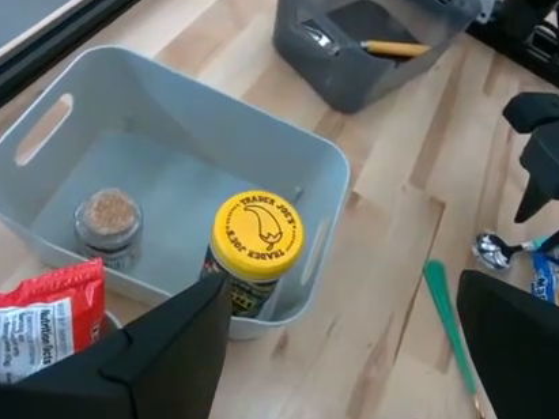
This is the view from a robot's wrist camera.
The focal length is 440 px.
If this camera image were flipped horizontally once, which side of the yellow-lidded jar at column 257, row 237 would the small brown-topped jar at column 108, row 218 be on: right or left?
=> right
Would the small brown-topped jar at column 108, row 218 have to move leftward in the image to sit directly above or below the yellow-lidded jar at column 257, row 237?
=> no
